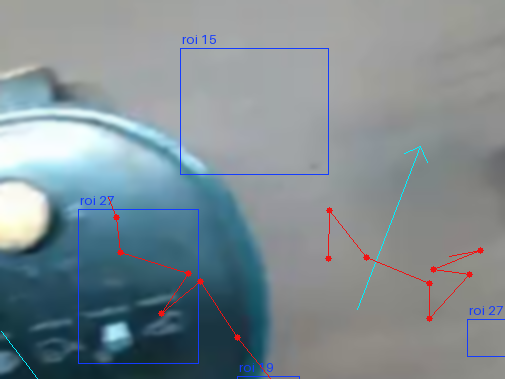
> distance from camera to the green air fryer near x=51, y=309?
34.9 cm.
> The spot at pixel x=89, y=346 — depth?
35.1 cm.
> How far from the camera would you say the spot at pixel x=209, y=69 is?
61.7 cm.
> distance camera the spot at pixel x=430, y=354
63.0 cm.
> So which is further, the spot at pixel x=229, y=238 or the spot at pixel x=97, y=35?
The spot at pixel x=97, y=35.
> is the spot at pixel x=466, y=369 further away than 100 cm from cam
No.
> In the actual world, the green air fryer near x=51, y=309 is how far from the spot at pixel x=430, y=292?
37.2 cm.
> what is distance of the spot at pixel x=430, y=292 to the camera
63.0 cm.
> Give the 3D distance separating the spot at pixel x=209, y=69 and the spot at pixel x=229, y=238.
28.4 cm.
